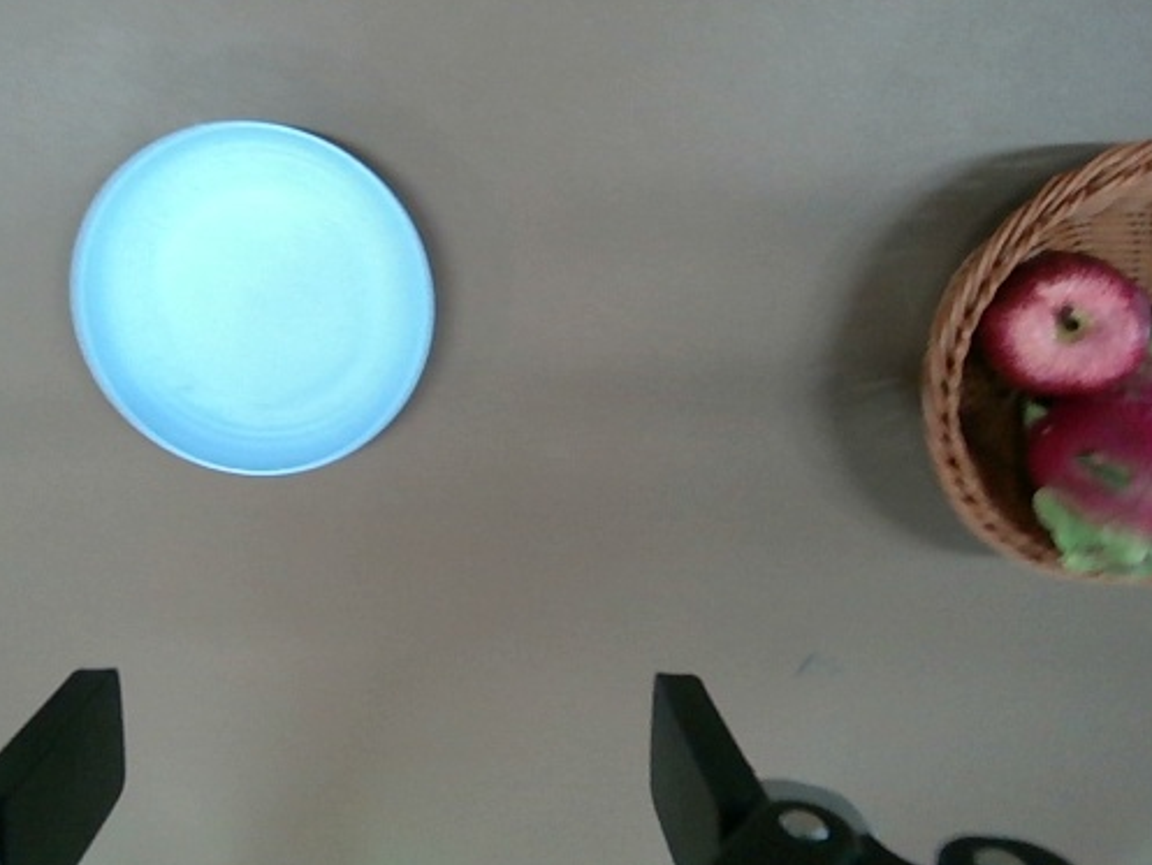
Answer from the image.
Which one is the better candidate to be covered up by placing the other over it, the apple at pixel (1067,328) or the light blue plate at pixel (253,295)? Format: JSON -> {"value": "the apple"}
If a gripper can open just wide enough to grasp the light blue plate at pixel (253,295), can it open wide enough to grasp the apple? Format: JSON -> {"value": "yes"}
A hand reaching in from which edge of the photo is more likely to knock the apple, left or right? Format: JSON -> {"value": "right"}
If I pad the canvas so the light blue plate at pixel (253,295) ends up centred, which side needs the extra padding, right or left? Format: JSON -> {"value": "left"}
